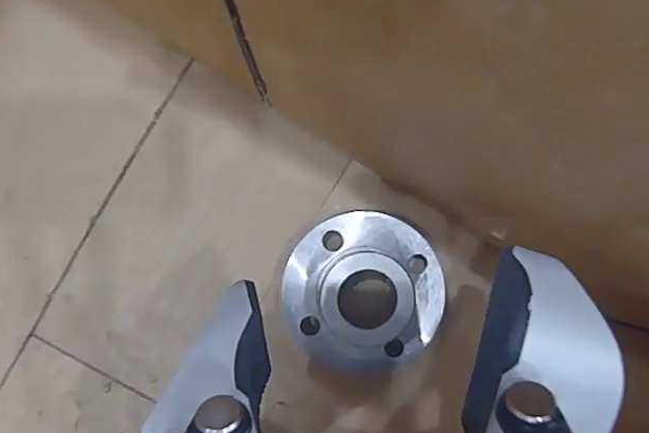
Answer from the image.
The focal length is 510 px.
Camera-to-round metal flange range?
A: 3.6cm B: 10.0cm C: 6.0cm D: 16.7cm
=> D: 16.7cm
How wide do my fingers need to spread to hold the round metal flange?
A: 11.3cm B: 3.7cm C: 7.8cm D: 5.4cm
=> D: 5.4cm
